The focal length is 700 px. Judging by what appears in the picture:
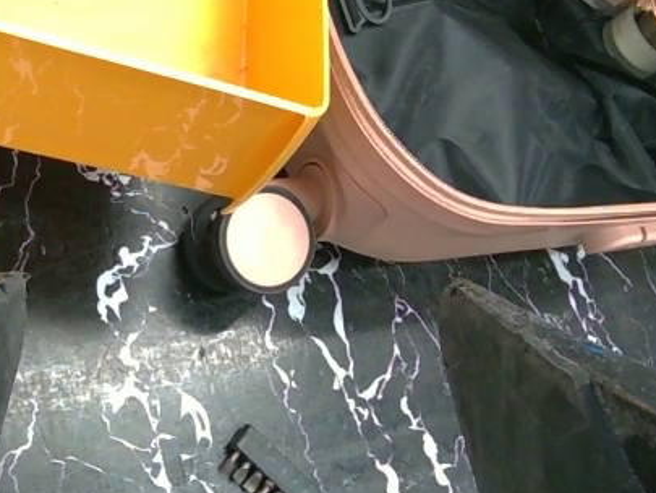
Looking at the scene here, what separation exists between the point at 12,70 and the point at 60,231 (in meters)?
0.159

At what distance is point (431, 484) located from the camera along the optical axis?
0.404 m

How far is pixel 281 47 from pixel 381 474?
0.773 ft

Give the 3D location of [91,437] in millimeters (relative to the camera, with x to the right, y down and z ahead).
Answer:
(-111, 89, 321)

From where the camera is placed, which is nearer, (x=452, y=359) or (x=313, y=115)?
(x=452, y=359)

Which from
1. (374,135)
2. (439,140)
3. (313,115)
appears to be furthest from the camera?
(439,140)

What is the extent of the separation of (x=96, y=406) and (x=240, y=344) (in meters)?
0.083

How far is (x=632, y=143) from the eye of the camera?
566 mm

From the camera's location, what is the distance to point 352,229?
1.208ft

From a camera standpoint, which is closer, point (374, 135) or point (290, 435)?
point (374, 135)

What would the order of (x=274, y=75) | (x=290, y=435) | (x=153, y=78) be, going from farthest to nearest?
(x=290, y=435)
(x=274, y=75)
(x=153, y=78)

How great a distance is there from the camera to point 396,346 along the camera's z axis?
1.397 ft

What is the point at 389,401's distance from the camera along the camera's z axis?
410mm

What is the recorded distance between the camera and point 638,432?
83 millimetres

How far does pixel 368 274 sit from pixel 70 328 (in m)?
0.184

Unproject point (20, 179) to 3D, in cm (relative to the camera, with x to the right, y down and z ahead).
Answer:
(-16.0, -3.5, 34.7)

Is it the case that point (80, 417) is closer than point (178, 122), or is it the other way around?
point (178, 122)

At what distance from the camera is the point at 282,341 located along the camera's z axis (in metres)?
0.389

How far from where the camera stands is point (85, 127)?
0.761 feet

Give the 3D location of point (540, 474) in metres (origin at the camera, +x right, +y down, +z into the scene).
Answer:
(0.030, 0.033, 0.108)

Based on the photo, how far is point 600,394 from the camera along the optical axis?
92 millimetres

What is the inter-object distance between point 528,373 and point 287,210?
0.819ft

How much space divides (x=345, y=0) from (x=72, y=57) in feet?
1.019
